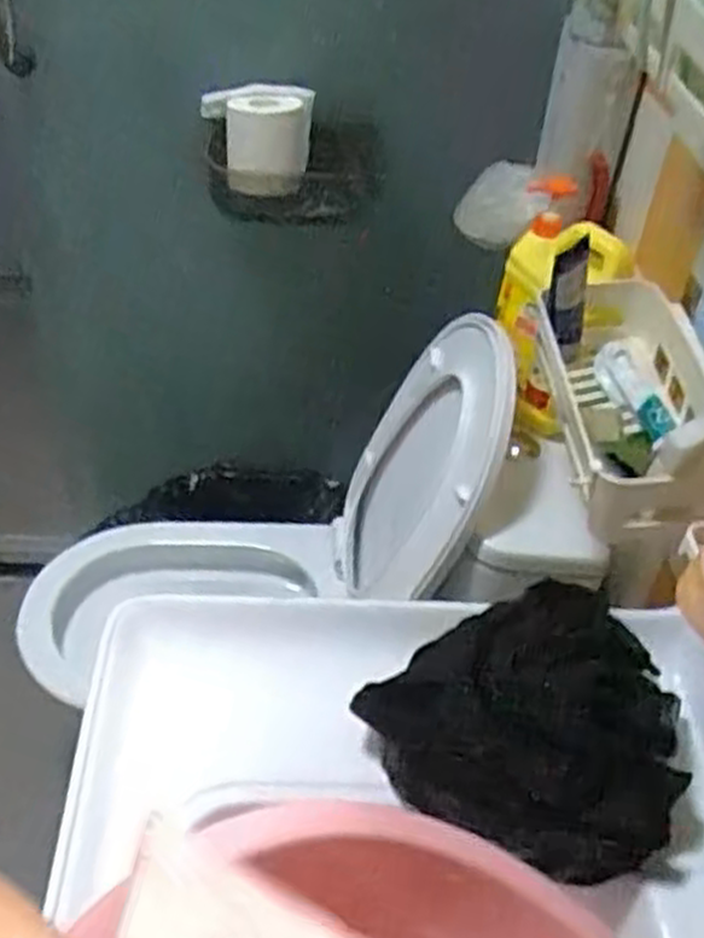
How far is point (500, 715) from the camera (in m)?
0.583
